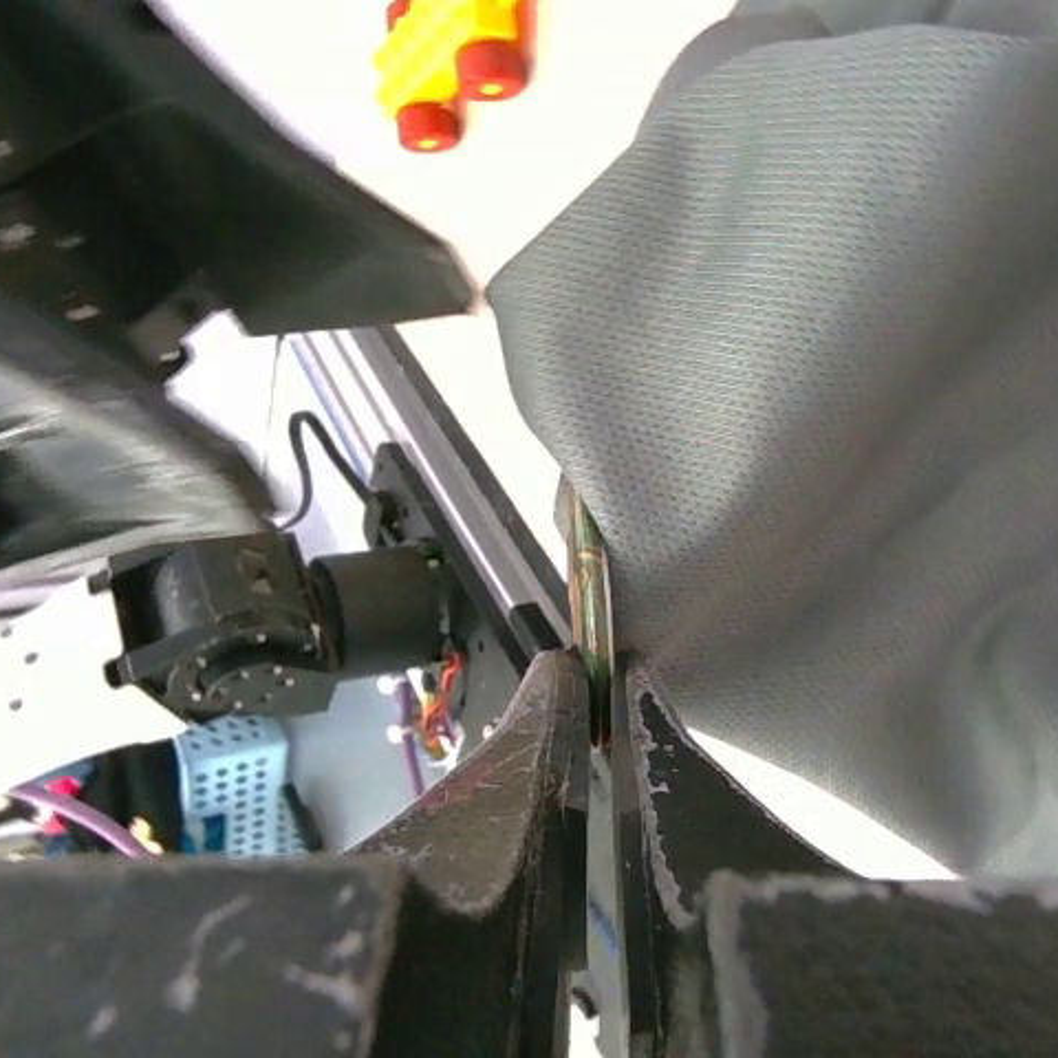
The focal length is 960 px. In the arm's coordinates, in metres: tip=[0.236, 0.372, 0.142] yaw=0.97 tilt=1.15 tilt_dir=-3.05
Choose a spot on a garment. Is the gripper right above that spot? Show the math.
Garment: at (1032, 318)
Going straight down, the gripper lands at: (819, 632)
Offset right in the picture ≈ 0.021 m
Offset up in the picture ≈ 0.058 m
Picture right, in the arm's axes = (cos(yaw), sin(yaw)) = (cos(0.97), sin(0.97)) = (0.565, 0.825)
Picture up, in the arm's axes = (-sin(yaw), cos(yaw)) = (-0.825, 0.565)
Move = offset right × picture right + offset up × picture up = 0.021 × (0.565, 0.825) + 0.058 × (-0.825, 0.565) = (-0.036, 0.050) m
Goal = tip + move = (0.236, 0.372) + (-0.036, 0.050) = (0.200, 0.422) m
Length of the move = √((-0.036)² + 0.050²) = 0.062 m
Lined up (within 0.02 m)? 0.062 ≥ 0.02, so no
